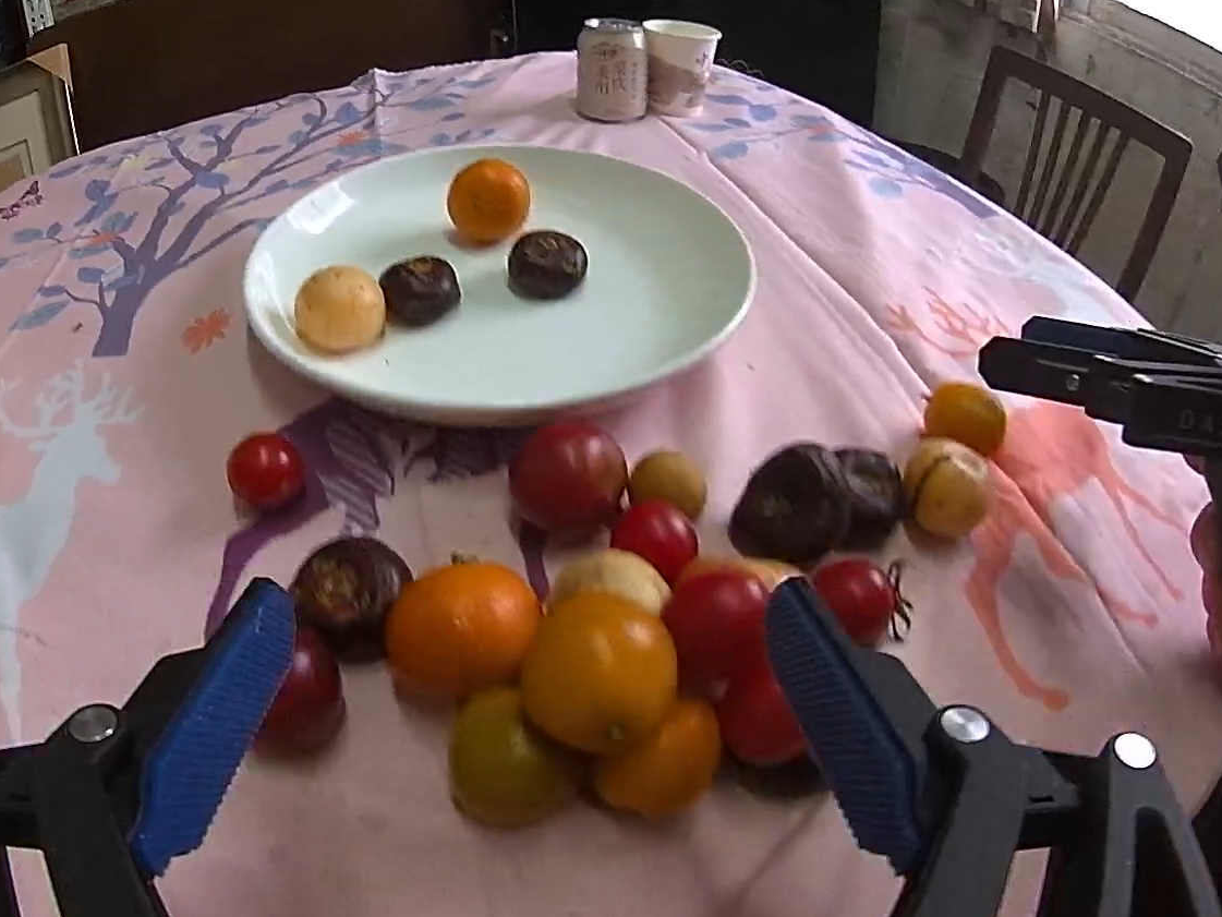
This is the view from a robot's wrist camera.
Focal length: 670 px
How far does the camera sit from the paper cup @ [679, 49] in cm? 53.1cm
Give me the width of the dark purple fruit @ [546, 265], please. Answer in cm. 4.0cm
